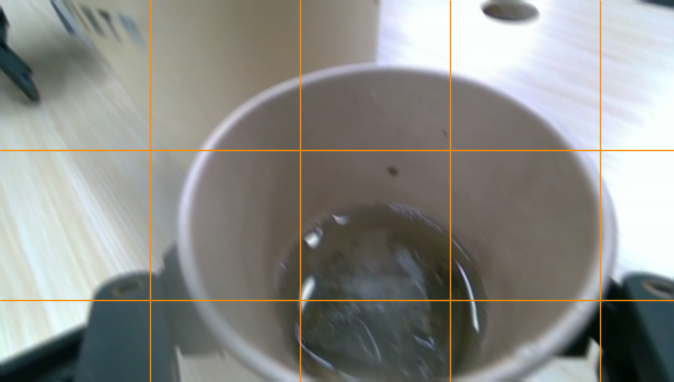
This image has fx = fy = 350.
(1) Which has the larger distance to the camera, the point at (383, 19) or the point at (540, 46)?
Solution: That's the point at (383, 19).
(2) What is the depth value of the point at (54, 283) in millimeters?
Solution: Depth: 166 mm.
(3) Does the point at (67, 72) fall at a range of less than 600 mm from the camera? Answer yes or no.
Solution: yes
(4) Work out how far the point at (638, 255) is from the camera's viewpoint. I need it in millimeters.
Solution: The depth is 155 mm.
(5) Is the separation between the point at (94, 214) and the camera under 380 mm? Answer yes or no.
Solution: yes
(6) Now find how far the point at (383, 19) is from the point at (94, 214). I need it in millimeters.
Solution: Estimated: 283 mm.
